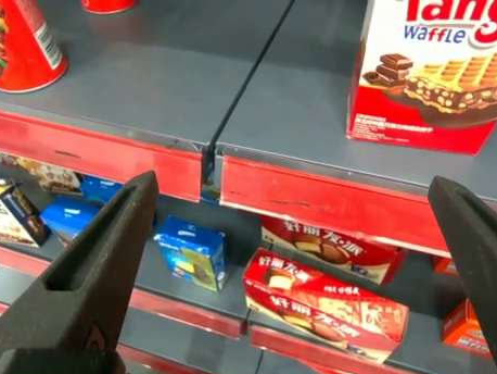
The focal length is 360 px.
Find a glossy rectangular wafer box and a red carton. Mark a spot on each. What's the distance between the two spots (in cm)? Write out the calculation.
Glossy rectangular wafer box: at (449, 52), depth ≈ 21.6 cm
Red carton: at (343, 314), depth ≈ 50.1 cm
Gap across the image ≈ 25.6 cm
Depth gap = 50.1 − 21.6 = 28.5 cm
Distance = √(gap across the image² + depth gap²) = √(25.6² + 28.5²) = 38.3 cm
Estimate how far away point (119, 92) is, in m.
0.33
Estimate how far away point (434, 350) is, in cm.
57.1
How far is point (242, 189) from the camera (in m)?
0.29
